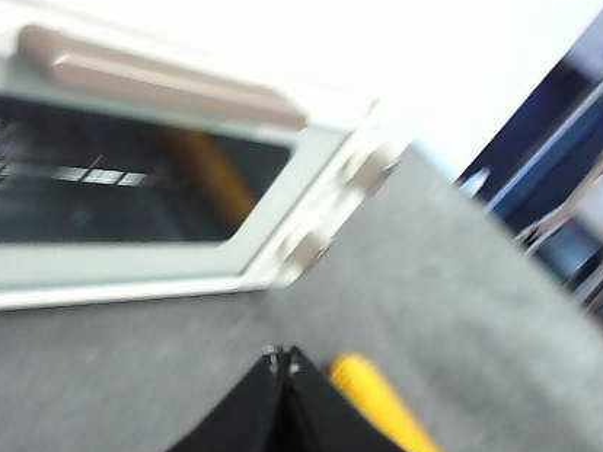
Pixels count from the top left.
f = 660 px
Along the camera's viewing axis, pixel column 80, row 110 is 26.8 centimeters out.
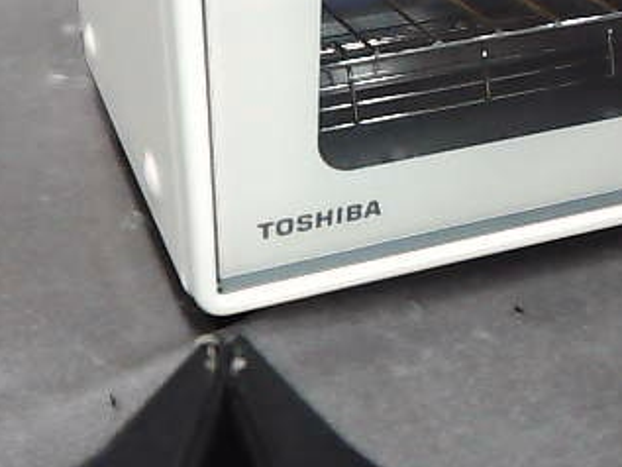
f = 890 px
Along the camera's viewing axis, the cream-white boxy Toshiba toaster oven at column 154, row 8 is 23.3 centimeters out.
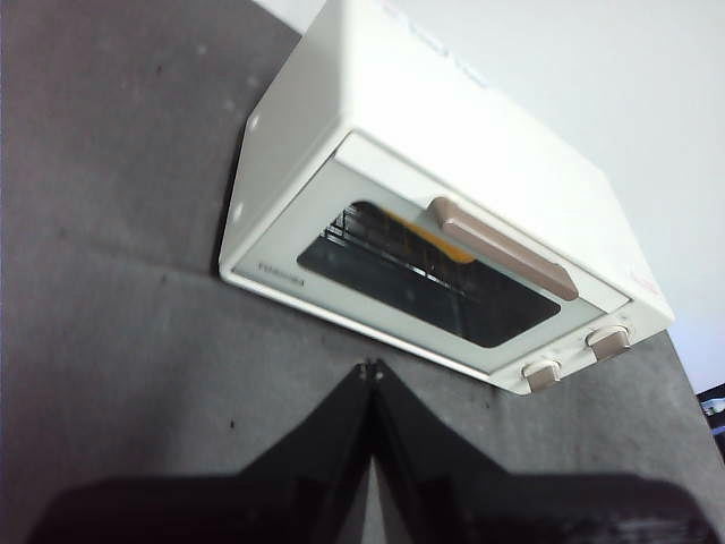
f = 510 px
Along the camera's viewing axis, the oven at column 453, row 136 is 36.2 centimeters out.
